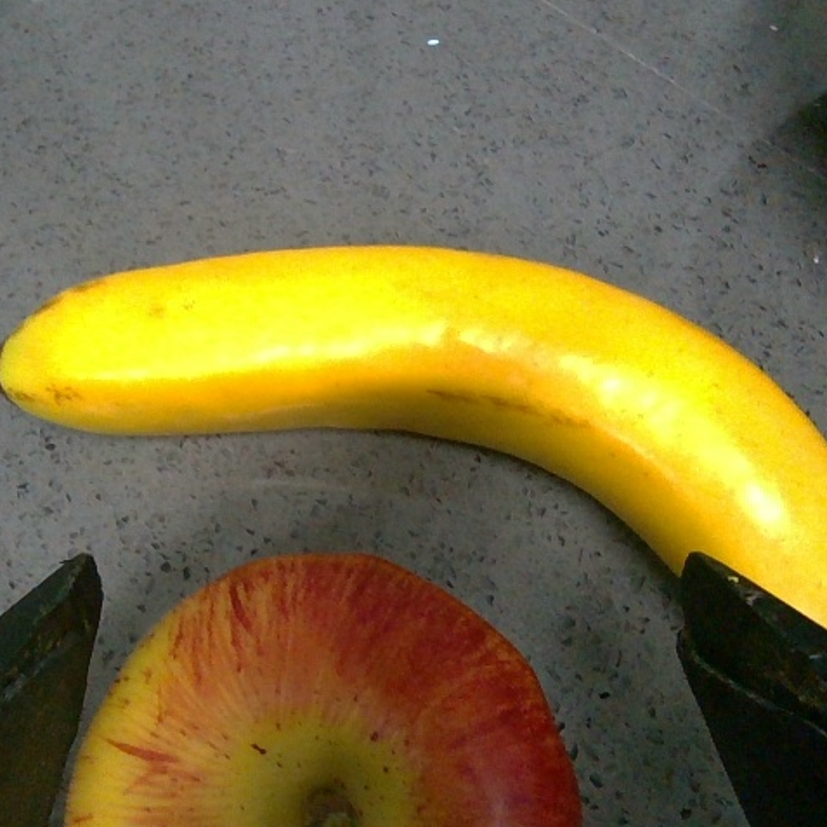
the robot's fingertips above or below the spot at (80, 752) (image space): Above.
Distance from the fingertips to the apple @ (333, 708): 2.4 centimetres.
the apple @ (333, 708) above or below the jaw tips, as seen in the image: Below.
